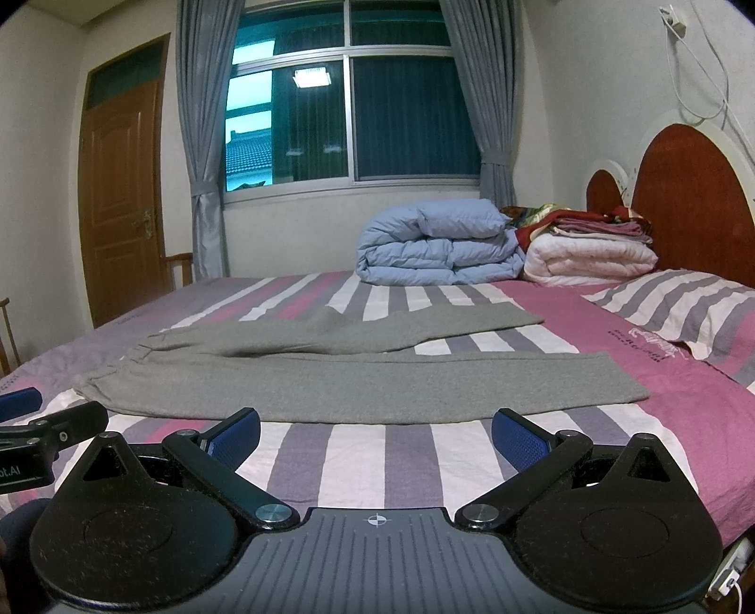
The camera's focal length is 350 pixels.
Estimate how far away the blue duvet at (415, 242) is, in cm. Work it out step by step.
True size ~ 51.4 cm
Opposite edges: (357, 245), (516, 239)
Apparent size = sqrt((516 - 357)**2 + (245 - 239)**2) = 159 px
Distance from the camera = focal length * true size / apparent size = 350 * 51.4 / 159 = 113.1 cm
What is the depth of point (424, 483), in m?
0.266
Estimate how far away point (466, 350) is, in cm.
55.0
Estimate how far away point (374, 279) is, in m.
1.099
